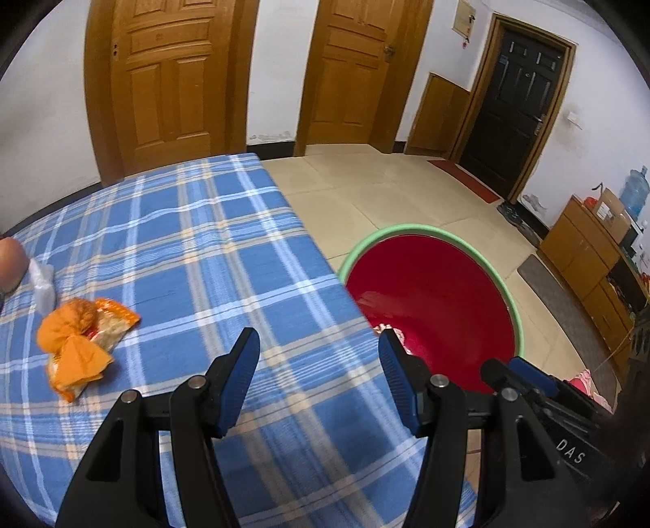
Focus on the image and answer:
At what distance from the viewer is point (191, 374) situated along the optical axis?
0.464ft

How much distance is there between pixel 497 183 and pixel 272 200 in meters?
2.663

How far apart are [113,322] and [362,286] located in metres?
0.294

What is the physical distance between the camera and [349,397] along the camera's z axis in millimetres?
151

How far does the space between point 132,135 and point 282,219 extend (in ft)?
5.365

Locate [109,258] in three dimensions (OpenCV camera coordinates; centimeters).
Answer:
(-21.6, -1.1, 18.6)

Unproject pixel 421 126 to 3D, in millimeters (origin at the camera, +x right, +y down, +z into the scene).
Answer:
(936, -1337, 1948)

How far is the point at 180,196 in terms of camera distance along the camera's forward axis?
0.866ft

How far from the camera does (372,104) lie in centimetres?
179.7

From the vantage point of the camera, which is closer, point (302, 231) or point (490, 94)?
point (302, 231)

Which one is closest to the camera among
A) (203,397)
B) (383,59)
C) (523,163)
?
(203,397)

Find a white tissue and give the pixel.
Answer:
(43,284)

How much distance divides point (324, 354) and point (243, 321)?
0.064 metres

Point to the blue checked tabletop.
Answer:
(211,252)

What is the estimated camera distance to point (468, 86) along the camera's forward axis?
1.736m

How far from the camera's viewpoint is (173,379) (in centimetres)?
13.6

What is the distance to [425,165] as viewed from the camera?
205.5cm

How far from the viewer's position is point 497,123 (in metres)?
1.762

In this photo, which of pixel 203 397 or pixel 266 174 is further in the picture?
pixel 266 174

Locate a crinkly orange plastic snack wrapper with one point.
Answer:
[83, 345]
